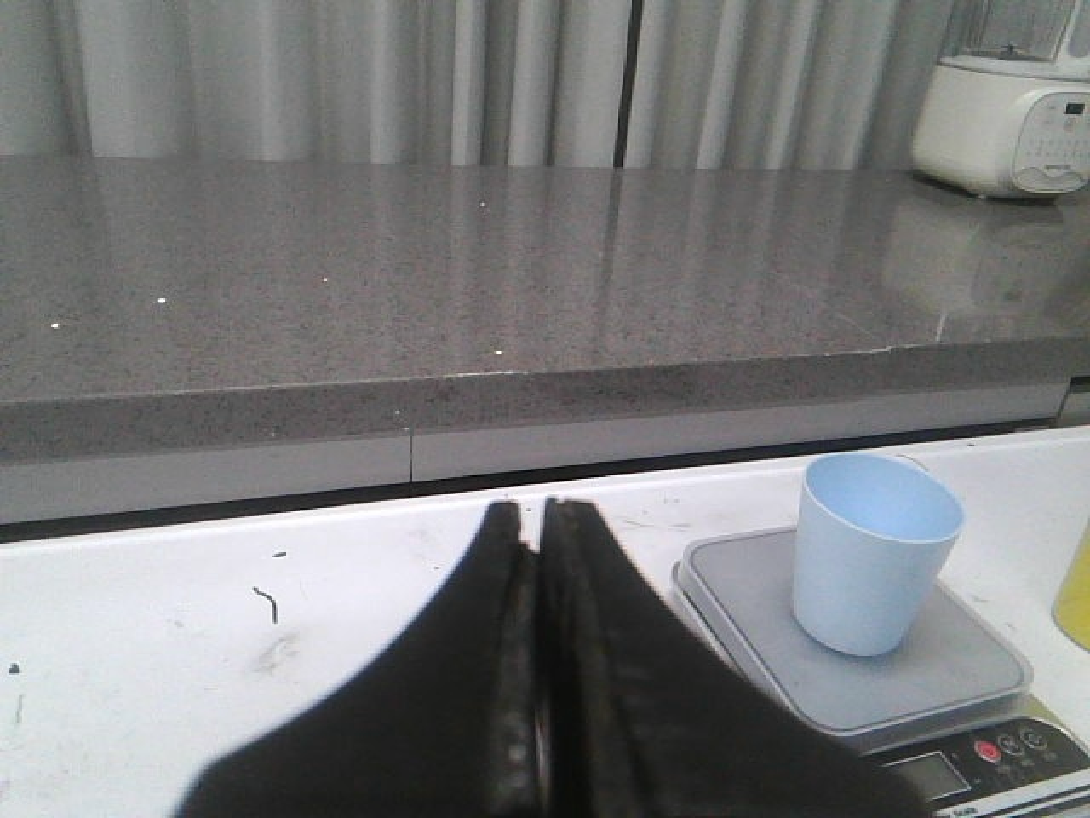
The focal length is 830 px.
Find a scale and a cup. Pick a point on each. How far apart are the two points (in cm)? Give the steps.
Scale: pixel (944, 711), depth ≈ 40.3 cm
Cup: pixel (888, 544), depth ≈ 38.3 cm
Difference across the image ≈ 9.1 cm
Depth difference = 40.3 - 38.3 = 2.0 cm
Distance = √(difference across the image² + depth difference²) = √(9.1² + 2.0²) = 9.3 cm
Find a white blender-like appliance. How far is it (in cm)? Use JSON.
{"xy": [1005, 118], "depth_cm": 112.5}
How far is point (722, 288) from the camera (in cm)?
76.1
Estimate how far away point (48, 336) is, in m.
0.569
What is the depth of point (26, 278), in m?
0.664
